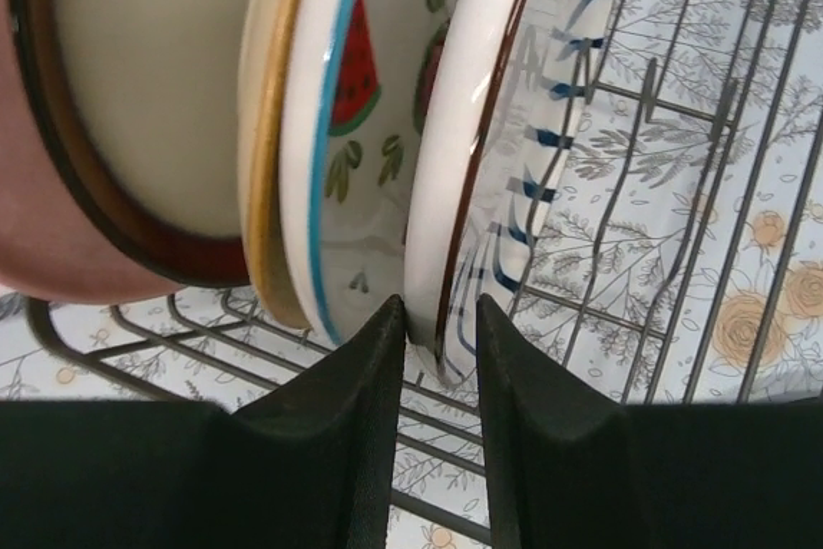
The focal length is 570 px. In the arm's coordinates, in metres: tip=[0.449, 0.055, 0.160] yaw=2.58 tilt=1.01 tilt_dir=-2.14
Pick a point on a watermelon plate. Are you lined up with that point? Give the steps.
Watermelon plate: pixel (373, 101)
Where the gripper would land if it went straight down: (439, 308)
Gap right in the image ≈ -0.019 m
Gap up in the image ≈ 0.058 m
Image right, in the arm's axes = (cos(yaw), sin(yaw)) = (cos(2.58), sin(2.58)) = (-0.846, 0.533)
Image up, in the arm's axes = (-sin(yaw), cos(yaw)) = (-0.533, -0.846)
Move = gap right × image right + gap up × image up = -0.019 × (-0.846, 0.533) + 0.058 × (-0.533, -0.846) = (-0.015, -0.059) m
New position = tip + move = (0.449, 0.055) + (-0.015, -0.059) = (0.434, -0.004) m
Distance to move = √((-0.015)² + (-0.059)²) = 0.061 m
Lined up (within 0.02 m)? 0.061 ≥ 0.02, so no
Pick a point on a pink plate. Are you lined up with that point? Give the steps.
Pink plate: pixel (40, 208)
Where the gripper would land if it went straight down: (439, 308)
Gap right in the image ≈ -0.109 m
Gap up in the image ≈ 0.027 m
Image right, in the arm's axes = (cos(yaw), sin(yaw)) = (cos(2.58), sin(2.58)) = (-0.846, 0.533)
Image up, in the arm's axes = (-sin(yaw), cos(yaw)) = (-0.533, -0.846)
Move = gap right × image right + gap up × image up = -0.109 × (-0.846, 0.533) + 0.027 × (-0.533, -0.846) = (0.078, -0.081) m
New position = tip + move = (0.449, 0.055) + (0.078, -0.081) = (0.527, -0.026) m
Distance to move = √(0.078² + (-0.081)²) = 0.112 m
Lined up (within 0.02 m)? 0.112 ≥ 0.02, so no
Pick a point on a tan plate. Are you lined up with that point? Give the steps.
Tan plate: pixel (265, 101)
Where the gripper would land if it went straight down: (439, 308)
Gap right in the image ≈ -0.034 m
Gap up in the image ≈ 0.040 m
Image right, in the arm's axes = (cos(yaw), sin(yaw)) = (cos(2.58), sin(2.58)) = (-0.846, 0.533)
Image up, in the arm's axes = (-sin(yaw), cos(yaw)) = (-0.533, -0.846)
Move = gap right × image right + gap up × image up = -0.034 × (-0.846, 0.533) + 0.040 × (-0.533, -0.846) = (0.007, -0.052) m
New position = tip + move = (0.449, 0.055) + (0.007, -0.052) = (0.456, 0.003) m
Distance to move = √(0.007² + (-0.052)²) = 0.052 m
Lined up (within 0.02 m)? 0.052 ≥ 0.02, so no
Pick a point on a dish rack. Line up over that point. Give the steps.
Dish rack: pixel (719, 161)
Where the gripper would land if it went straight down: (439, 308)
Gap right in the image ≈ 0.149 m
Gap up in the image ≈ 0.080 m
Image right, in the arm's axes = (cos(yaw), sin(yaw)) = (cos(2.58), sin(2.58)) = (-0.846, 0.533)
Image up, in the arm's axes = (-sin(yaw), cos(yaw)) = (-0.533, -0.846)
Move = gap right × image right + gap up × image up = 0.149 × (-0.846, 0.533) + 0.080 × (-0.533, -0.846) = (-0.169, 0.012) m
New position = tip + move = (0.449, 0.055) + (-0.169, 0.012) = (0.280, 0.067) m
Distance to move = √((-0.169)² + 0.012²) = 0.169 m
Lined up to begin with (within 0.02 m)? 0.169 ≥ 0.02, so no
